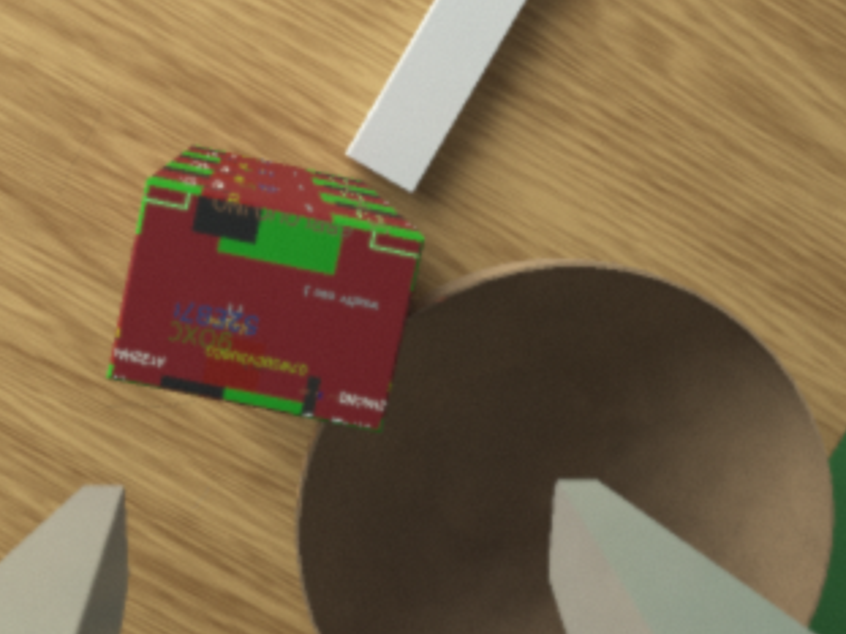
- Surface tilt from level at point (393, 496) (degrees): 34
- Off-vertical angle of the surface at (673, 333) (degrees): 36
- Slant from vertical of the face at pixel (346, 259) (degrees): 90
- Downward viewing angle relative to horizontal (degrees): 76
